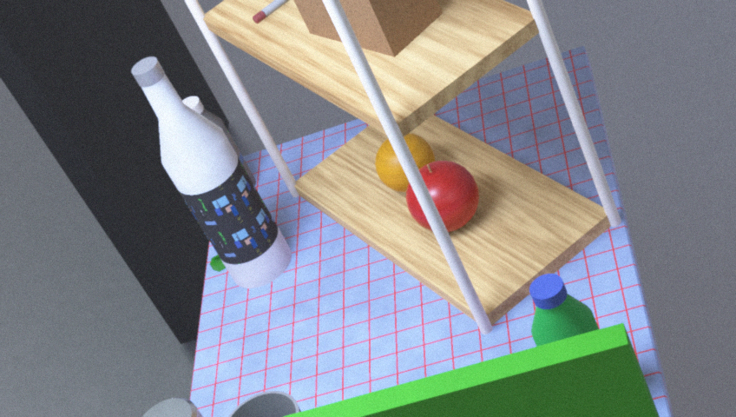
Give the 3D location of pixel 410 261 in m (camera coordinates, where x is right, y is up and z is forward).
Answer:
(0.047, -0.058, 1.510)

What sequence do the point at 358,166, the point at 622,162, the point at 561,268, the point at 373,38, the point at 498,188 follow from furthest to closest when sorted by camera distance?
1. the point at 622,162
2. the point at 358,166
3. the point at 498,188
4. the point at 561,268
5. the point at 373,38

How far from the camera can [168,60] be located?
313.9 cm

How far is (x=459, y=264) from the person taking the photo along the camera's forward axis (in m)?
1.349

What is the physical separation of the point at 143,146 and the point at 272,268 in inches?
51.54

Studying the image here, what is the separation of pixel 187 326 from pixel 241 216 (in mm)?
1318

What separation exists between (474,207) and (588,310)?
1.011ft

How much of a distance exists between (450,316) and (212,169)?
0.997ft

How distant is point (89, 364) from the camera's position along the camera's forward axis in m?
2.926

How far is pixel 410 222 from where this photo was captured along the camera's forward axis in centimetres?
156.0

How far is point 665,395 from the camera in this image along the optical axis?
1264 mm

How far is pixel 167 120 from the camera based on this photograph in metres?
1.480

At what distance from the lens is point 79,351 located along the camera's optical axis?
297.4 cm

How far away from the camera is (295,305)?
155.5 cm

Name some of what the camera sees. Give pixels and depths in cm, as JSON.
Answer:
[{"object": "bottle", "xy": [214, 184], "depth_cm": 151.2}]

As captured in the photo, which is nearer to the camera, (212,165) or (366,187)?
(212,165)

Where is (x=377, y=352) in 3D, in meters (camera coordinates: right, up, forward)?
(0.010, -0.150, 1.449)

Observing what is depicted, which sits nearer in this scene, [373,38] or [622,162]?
[373,38]
